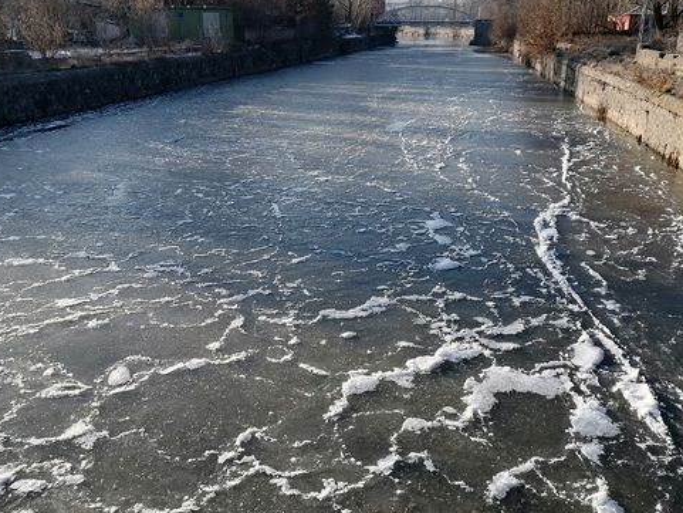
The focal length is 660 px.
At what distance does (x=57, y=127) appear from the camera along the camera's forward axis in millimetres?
19479

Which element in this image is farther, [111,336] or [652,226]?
[652,226]

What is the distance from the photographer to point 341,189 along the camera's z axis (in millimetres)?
12363

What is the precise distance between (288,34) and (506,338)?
42572 mm

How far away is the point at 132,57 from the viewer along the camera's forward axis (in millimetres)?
27350

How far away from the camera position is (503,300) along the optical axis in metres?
7.68

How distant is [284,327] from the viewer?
277 inches

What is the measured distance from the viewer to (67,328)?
7.02 metres

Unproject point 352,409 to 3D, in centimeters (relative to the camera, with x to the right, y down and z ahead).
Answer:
(10, 130, 556)

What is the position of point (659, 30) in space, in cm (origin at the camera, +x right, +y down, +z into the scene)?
(1529, -1085, 3096)

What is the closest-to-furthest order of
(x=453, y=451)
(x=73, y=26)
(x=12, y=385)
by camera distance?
(x=453, y=451) → (x=12, y=385) → (x=73, y=26)

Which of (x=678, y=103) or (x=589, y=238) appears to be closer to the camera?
(x=589, y=238)

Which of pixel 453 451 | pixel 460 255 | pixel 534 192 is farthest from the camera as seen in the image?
pixel 534 192

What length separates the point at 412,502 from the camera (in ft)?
14.8

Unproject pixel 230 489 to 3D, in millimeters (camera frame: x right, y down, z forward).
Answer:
(-781, 1647, 4662)

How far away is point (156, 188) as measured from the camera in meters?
12.6

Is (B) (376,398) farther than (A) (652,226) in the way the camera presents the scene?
No

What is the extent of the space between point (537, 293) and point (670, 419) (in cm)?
268

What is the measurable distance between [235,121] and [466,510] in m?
17.5

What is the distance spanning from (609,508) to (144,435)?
3.54 metres

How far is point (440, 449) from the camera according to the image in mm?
5057

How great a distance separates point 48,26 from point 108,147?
36.7 feet

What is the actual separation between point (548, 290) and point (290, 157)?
28.3ft
